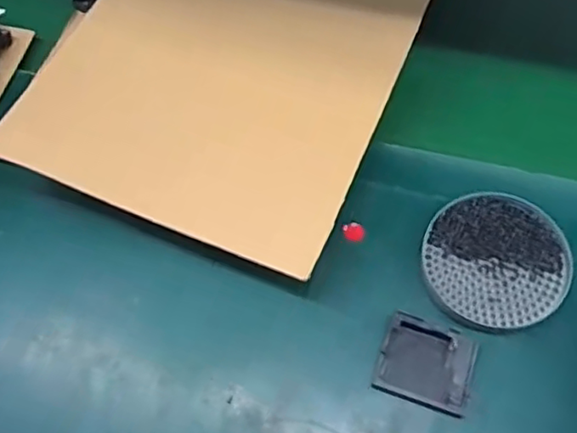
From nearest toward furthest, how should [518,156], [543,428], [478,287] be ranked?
[543,428]
[478,287]
[518,156]

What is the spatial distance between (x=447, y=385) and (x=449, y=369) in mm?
12

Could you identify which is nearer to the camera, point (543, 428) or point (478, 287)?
point (543, 428)

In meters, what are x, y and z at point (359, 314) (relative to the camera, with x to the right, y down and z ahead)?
(0.059, 0.080, 0.504)

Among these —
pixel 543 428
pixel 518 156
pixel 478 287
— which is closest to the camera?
pixel 543 428

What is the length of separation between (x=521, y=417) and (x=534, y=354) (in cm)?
4.9

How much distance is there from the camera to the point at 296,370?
0.49 meters

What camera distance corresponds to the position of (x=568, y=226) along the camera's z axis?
1.680ft

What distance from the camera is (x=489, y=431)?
17.81 inches

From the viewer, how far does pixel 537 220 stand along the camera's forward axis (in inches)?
20.05

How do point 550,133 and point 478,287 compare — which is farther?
point 550,133

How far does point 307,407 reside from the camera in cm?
47.7

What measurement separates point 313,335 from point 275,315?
36 millimetres

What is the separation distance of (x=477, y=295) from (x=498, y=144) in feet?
0.49

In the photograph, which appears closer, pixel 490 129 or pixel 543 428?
pixel 543 428

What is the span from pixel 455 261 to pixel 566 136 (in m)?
0.17

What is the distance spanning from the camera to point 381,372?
477 millimetres

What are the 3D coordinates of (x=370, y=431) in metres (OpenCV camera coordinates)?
(0.061, 0.162, 0.464)

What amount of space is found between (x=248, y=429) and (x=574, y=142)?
1.244ft

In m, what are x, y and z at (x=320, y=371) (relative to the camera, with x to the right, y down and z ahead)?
(0.026, 0.123, 0.487)

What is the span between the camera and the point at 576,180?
54.5 centimetres

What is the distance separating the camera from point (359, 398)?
18.66 inches

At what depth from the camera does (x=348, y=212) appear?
0.54 meters
